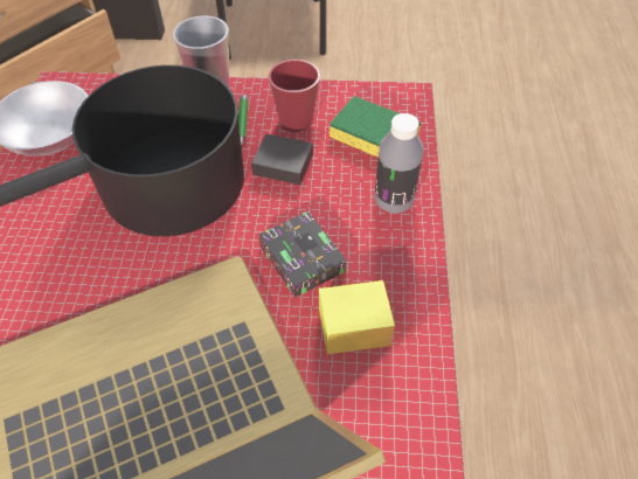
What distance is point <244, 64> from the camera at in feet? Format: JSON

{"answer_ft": 7.8}

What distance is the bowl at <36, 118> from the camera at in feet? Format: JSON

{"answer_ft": 2.9}

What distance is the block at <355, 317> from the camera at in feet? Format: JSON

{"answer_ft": 2.1}

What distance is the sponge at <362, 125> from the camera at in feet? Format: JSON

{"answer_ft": 2.8}

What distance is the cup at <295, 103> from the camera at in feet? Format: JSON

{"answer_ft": 2.7}

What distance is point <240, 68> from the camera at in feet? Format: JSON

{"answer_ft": 7.8}

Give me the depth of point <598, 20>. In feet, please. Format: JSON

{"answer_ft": 8.4}

